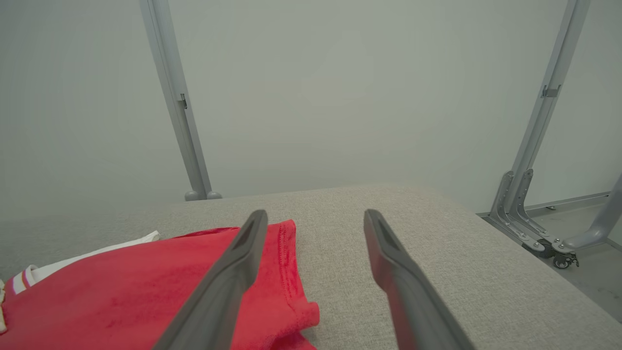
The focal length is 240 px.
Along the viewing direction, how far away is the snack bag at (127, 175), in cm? Can't see any snack bag.
So how far away from us is the point at (443, 135) in this picture, in cm? 68.4 cm.
Depth ordering question: the padded grey table at (438, 252) in front of the point at (444, 218) relative to the camera? (yes/no) Yes.
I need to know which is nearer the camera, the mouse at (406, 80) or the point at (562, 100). Mouse not visible.
